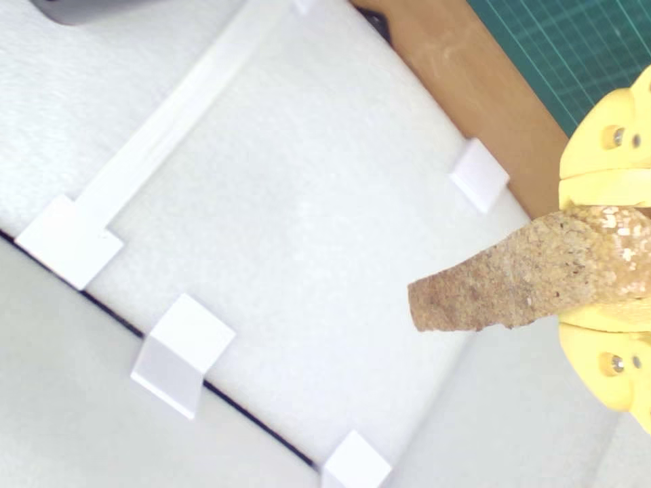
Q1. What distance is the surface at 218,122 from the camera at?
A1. 51.0 cm.

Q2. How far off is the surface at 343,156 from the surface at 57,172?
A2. 29.9 cm.

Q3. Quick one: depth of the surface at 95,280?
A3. 46.2 cm.

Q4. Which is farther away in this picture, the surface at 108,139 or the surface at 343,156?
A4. The surface at 343,156.

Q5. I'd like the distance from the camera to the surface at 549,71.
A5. 52.6 cm.

